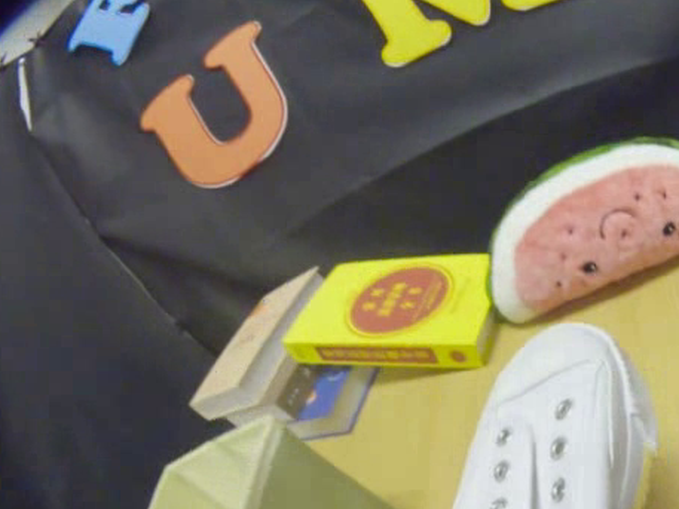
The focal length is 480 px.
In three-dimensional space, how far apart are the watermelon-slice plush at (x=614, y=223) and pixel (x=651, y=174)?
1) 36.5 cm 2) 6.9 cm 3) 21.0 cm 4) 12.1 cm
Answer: 2
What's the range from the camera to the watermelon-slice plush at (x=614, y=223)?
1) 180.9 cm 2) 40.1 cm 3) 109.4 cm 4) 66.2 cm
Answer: 2
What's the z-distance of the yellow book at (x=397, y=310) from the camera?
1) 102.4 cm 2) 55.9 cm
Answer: 2
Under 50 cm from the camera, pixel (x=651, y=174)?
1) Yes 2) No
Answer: 1
